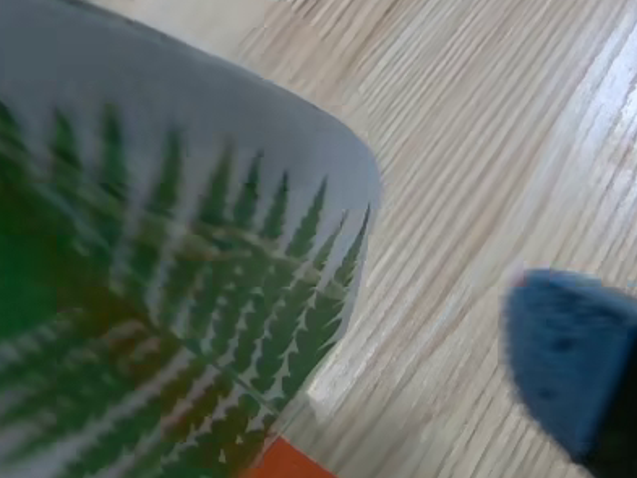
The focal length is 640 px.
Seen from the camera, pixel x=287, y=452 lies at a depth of 6.6 inches.
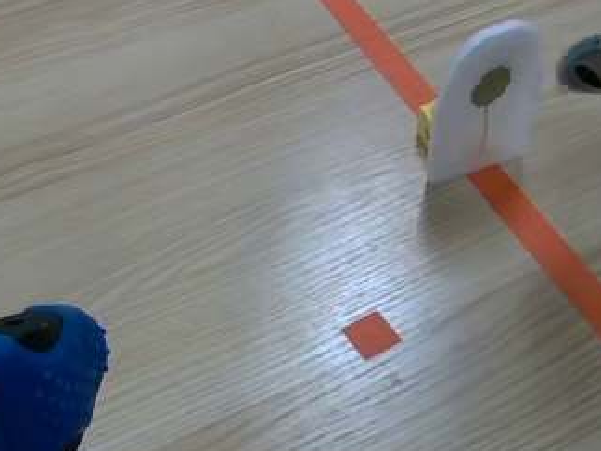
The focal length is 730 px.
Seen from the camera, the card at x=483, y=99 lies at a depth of 13.1 inches.
